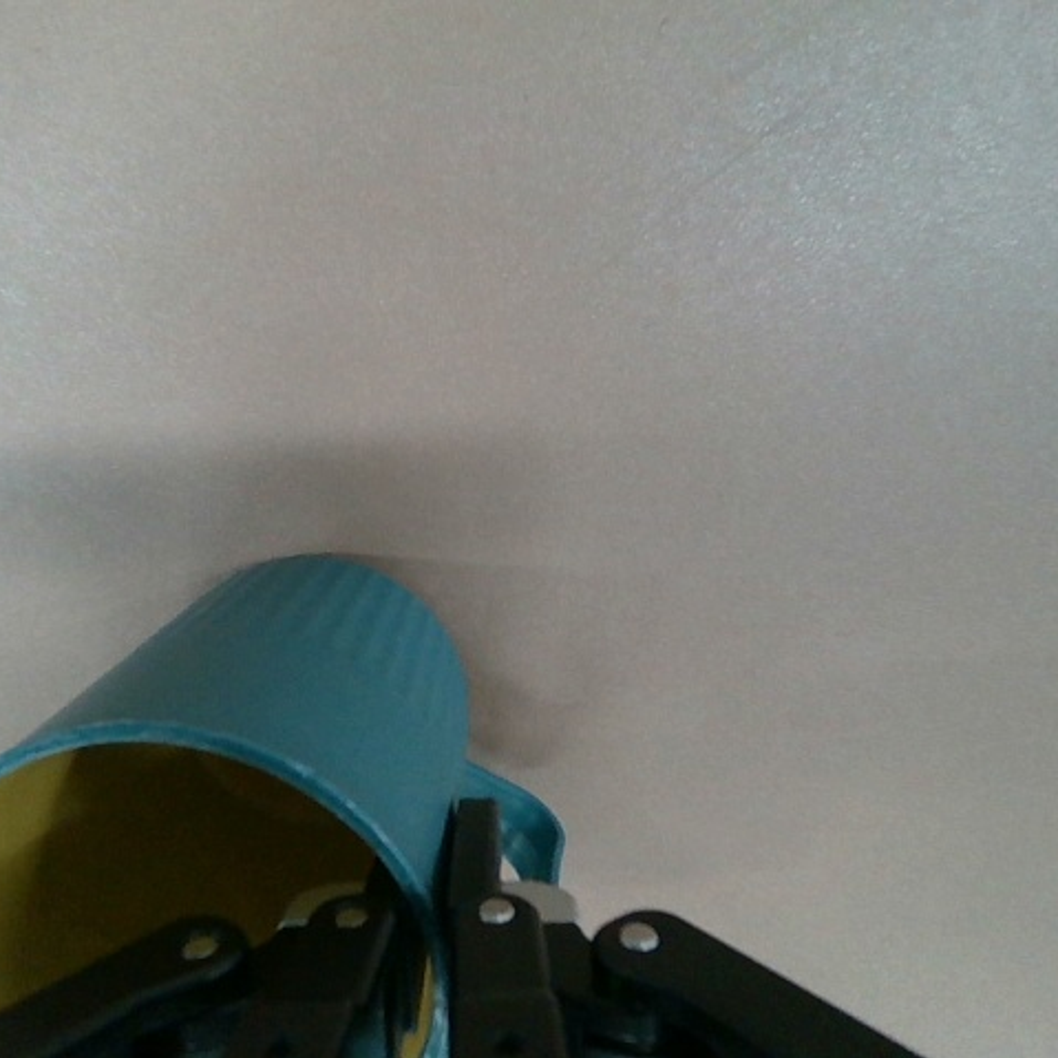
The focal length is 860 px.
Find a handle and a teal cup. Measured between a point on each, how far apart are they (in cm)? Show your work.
Handle: pixel (531, 833), depth ≈ 19.9 cm
Teal cup: pixel (270, 749), depth ≈ 11.6 cm
Difference across the image ≈ 5.6 cm
Depth difference = 19.9 - 11.6 = 8.3 cm
Distance = sqrt(difference across the image^2 + depth difference^2) = sqrt(5.6^2 + 8.3^2) = 10.0 cm
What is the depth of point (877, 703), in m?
0.212
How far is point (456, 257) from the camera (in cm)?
18.9
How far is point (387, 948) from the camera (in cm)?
11.3
